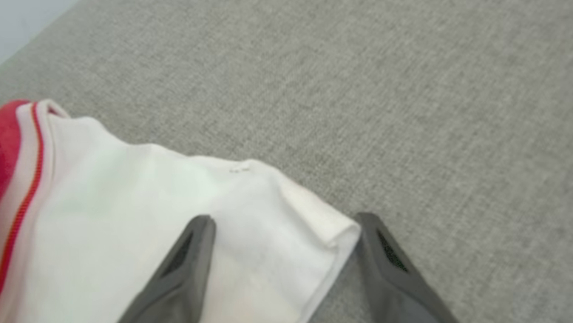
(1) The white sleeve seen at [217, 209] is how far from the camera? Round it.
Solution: The camera is 11 cm from the white sleeve seen at [217, 209].
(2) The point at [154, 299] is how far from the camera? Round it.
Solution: The camera is 7 cm from the point at [154, 299].
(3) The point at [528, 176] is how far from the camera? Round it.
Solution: The camera is 10 cm from the point at [528, 176].
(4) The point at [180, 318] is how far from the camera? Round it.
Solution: The camera is 8 cm from the point at [180, 318].
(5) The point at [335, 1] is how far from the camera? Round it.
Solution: The camera is 16 cm from the point at [335, 1].
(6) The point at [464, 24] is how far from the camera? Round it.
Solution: The camera is 14 cm from the point at [464, 24].
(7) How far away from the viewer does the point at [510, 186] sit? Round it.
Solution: 10 cm from the camera.
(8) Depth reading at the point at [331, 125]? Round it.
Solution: It's roughly 12 cm from the lens.
